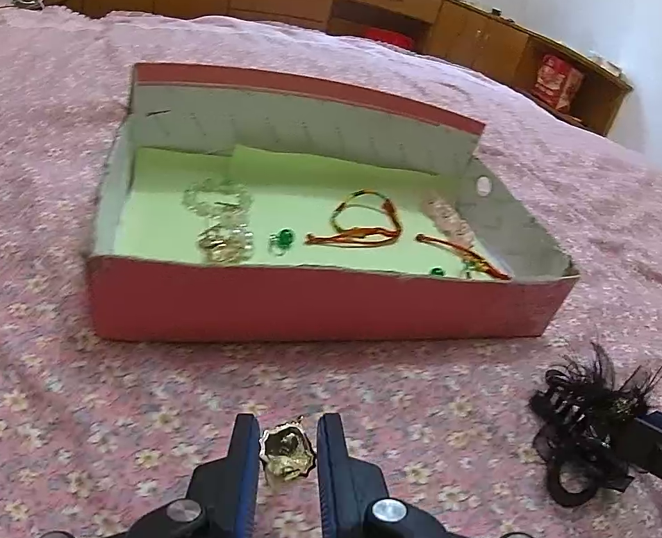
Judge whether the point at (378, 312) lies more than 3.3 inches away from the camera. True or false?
true

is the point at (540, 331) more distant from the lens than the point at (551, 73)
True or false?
false

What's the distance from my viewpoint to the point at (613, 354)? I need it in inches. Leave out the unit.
10.4

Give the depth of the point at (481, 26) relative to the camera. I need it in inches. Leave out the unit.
80.0

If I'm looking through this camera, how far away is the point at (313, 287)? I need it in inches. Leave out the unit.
6.8

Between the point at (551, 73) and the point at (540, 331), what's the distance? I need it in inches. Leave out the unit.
86.3

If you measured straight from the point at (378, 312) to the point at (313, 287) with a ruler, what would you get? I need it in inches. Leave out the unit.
1.5

